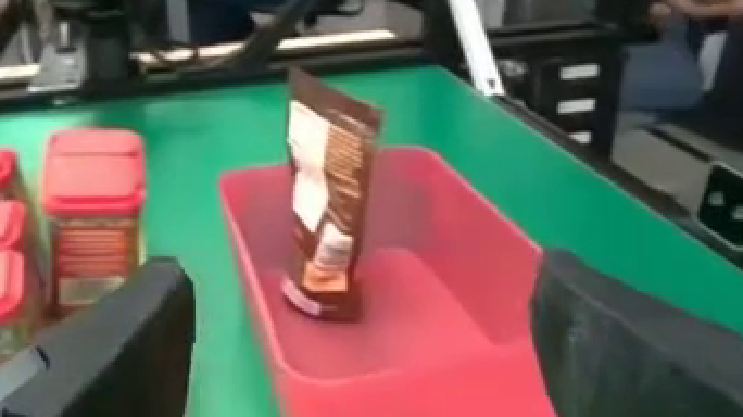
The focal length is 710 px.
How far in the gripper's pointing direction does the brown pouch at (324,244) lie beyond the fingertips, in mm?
217
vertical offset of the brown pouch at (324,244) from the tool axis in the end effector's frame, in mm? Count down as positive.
96
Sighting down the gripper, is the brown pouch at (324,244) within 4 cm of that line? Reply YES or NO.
NO
